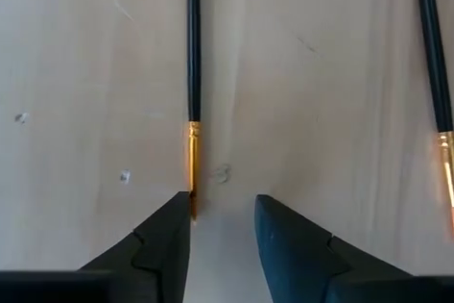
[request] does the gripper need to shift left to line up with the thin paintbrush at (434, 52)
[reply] No.
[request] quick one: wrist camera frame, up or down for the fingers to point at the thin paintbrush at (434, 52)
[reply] Up, toward the thin paintbrush at (434, 52).
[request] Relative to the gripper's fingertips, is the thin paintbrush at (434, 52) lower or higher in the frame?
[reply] In the frame, the thin paintbrush at (434, 52) appears higher than the gripper's fingertips.
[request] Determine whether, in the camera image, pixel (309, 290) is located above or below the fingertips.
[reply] Pixel (309, 290) appears below the fingertips in the camera image.
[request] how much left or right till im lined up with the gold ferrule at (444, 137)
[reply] Best guess: 0.073 metres to the right.
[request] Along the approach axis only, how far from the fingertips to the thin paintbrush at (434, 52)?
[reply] 0.011 metres.
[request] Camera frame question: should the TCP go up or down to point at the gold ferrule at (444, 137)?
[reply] Should be up.
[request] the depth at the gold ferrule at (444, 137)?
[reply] I'd say 0.104 metres.
